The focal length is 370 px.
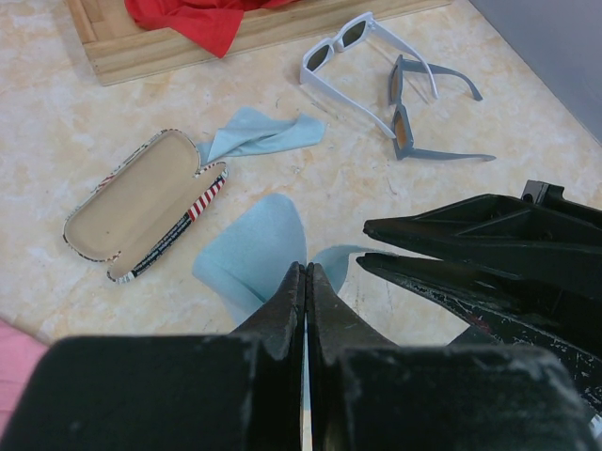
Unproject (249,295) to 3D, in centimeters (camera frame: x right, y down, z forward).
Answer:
(-2.6, 3.2, 16.8)

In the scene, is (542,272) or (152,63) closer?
(542,272)

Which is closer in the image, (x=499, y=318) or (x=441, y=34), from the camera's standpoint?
(x=499, y=318)

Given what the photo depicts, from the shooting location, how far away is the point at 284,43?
514 mm

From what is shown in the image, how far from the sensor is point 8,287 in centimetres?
34.8

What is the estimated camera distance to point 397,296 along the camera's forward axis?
418 mm

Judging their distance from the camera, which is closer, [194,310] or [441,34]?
[194,310]

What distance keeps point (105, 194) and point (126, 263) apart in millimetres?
72

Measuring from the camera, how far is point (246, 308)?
16.8 centimetres

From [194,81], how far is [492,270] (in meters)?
0.434

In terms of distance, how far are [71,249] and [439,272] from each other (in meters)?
0.359

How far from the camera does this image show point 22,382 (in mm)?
310

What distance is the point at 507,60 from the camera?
0.592 meters

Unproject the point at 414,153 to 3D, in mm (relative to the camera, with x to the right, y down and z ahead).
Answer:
(136, -91, 461)

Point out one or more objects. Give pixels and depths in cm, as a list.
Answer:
- light-blue cloth (255, 248): 16.8 cm
- open flag-printed case (140, 202): 39.3 cm
- white-framed sunglasses (337, 47): 51.3 cm

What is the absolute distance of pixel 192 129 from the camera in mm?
443

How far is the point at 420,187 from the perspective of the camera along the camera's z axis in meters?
0.476

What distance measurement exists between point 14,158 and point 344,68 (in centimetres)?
41.9
